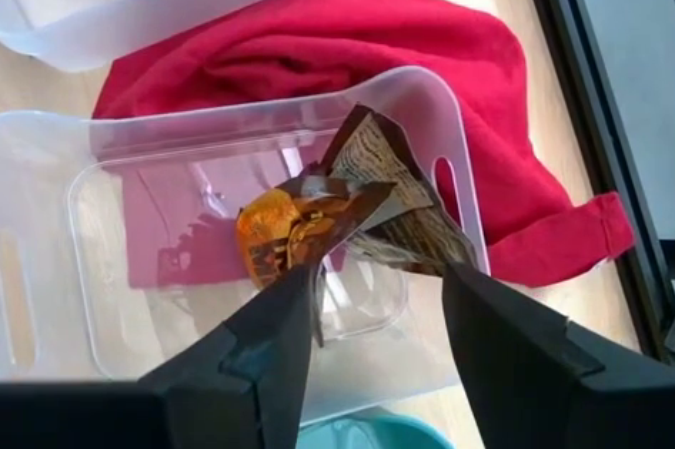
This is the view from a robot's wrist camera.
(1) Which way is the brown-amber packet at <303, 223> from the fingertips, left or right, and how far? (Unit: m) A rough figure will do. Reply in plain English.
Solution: 0.02 metres to the left or so.
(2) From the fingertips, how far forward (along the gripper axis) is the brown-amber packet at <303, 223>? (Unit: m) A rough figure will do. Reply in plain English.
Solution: Still 0.08 metres.
